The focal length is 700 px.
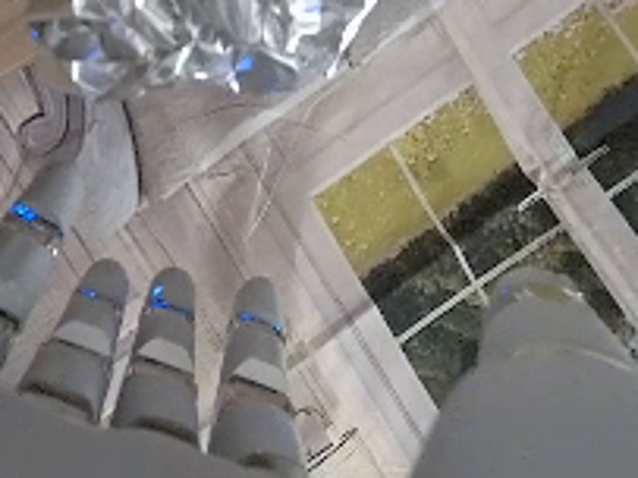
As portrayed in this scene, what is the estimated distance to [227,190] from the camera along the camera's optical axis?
0.541 meters

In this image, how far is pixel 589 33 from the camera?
58.5cm

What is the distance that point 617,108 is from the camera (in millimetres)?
583

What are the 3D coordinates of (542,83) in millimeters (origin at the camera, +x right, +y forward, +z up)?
(166, 583, 110)

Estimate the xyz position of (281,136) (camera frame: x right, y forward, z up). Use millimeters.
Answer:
(-33, 544, 72)

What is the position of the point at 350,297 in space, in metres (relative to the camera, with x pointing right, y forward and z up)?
(0.020, 0.551, -0.042)

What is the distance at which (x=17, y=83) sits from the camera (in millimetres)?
503

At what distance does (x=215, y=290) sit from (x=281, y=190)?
8.9cm

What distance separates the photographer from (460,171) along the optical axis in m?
0.571

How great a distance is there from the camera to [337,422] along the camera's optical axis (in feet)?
1.792

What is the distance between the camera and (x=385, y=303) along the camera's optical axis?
0.556 metres

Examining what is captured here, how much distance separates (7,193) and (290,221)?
0.217 metres

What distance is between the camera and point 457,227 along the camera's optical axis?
1.863 feet

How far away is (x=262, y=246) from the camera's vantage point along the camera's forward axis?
0.542m
